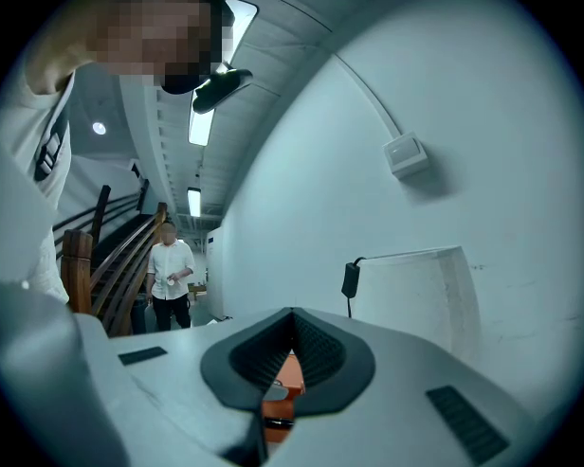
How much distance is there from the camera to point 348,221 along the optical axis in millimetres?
420

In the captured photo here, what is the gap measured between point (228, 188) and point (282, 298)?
96.17 inches

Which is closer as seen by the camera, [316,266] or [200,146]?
[316,266]

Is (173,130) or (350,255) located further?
(173,130)

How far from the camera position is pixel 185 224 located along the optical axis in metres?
3.34

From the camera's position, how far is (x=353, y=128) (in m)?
0.41

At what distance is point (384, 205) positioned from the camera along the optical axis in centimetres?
32.7

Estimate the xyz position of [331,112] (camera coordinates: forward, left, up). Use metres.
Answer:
(0.498, -0.167, 0.517)

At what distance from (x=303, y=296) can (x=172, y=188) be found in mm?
2988

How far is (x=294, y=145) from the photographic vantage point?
72.5cm

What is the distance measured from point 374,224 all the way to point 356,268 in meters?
0.20

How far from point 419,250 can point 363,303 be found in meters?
0.21

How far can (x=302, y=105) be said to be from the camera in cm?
69.0

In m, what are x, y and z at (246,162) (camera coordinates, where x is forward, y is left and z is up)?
(1.618, 0.548, 0.872)

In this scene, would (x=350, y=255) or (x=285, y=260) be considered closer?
(x=350, y=255)

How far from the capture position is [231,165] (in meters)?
1.93

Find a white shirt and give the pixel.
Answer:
[169,270]

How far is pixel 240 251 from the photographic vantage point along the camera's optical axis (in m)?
1.46
